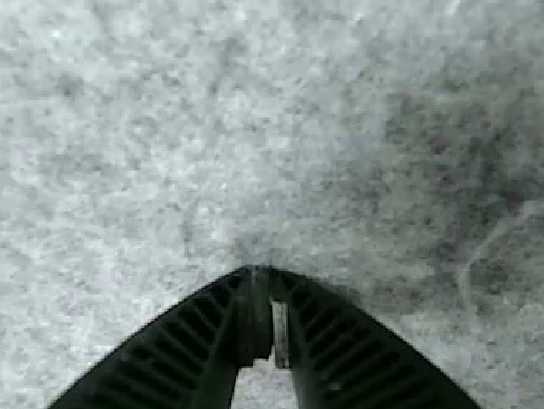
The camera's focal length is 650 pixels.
The estimated depth of point column 328, row 217 from the camera is 134 mm.
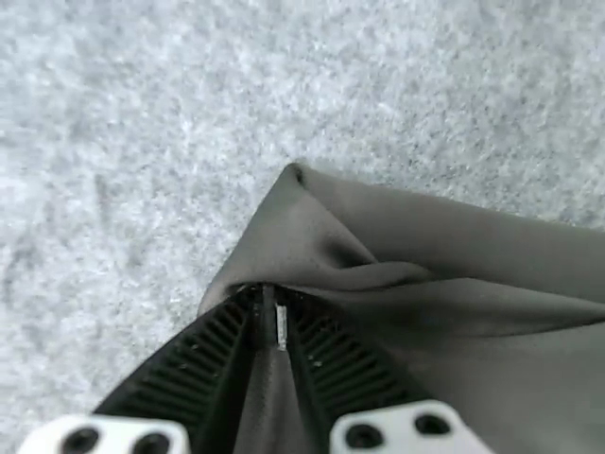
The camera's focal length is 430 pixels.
The estimated depth of point column 270, row 44 from the camera is 107 mm.
